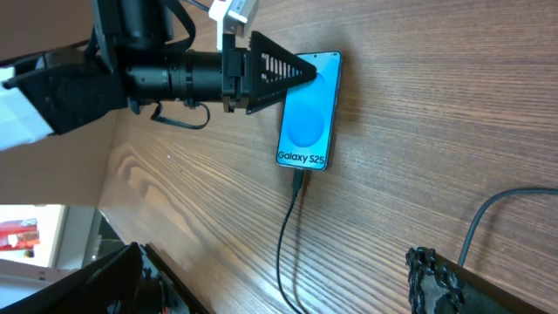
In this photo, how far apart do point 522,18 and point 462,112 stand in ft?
0.27

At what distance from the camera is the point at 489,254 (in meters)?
0.22

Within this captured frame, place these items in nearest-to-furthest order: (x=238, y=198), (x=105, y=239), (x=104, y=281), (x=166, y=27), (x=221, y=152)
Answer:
(x=104, y=281) → (x=166, y=27) → (x=238, y=198) → (x=221, y=152) → (x=105, y=239)

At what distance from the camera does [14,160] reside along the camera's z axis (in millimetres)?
725

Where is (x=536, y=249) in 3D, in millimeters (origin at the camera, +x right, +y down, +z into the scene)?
(190, 68, 204)

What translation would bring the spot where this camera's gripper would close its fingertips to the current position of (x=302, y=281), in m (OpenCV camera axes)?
(0.032, 0.114, 0.241)

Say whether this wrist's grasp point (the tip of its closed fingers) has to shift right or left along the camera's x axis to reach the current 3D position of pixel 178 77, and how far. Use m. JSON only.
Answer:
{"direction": "left", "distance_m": 0.099}

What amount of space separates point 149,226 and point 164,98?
0.42 m

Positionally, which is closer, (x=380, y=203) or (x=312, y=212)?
(x=380, y=203)

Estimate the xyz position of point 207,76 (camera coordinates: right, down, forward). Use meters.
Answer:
(-0.069, -0.081, 0.286)

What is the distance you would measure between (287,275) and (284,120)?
0.647 ft

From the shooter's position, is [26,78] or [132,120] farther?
[132,120]

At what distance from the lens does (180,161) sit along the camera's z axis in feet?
1.88

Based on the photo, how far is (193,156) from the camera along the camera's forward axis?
1.782ft

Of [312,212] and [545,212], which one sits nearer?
[545,212]

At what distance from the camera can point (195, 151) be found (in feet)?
1.77

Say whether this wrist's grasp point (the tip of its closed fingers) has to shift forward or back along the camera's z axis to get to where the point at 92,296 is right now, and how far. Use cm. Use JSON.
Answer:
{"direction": "back", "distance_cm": 2.4}

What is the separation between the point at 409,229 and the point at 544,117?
0.14 metres

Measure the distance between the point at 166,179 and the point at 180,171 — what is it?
59mm

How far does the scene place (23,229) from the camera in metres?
1.77

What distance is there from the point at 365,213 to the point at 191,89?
0.22 m

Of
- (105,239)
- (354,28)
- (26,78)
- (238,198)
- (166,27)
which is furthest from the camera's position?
(105,239)

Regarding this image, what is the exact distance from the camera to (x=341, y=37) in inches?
13.65

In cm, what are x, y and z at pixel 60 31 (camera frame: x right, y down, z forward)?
(-56.0, -32.3, 72.6)

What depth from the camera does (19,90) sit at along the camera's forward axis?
0.23 metres

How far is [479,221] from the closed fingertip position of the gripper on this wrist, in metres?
0.21

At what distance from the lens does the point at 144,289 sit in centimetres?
47.8
